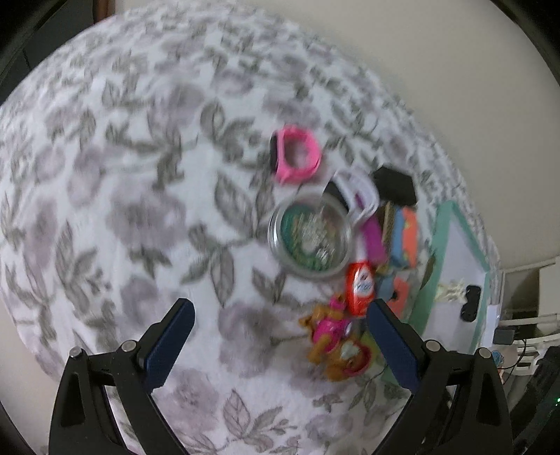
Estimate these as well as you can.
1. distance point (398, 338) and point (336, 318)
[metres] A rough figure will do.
0.09 metres.
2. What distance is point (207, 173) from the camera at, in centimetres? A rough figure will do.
17 centimetres.
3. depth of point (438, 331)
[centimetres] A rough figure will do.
23 centimetres.
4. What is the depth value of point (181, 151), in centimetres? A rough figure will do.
17 centimetres.
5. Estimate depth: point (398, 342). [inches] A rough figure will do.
3 inches.
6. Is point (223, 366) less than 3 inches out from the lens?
No.
